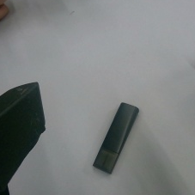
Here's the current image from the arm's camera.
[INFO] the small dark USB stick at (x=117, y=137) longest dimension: 6 cm
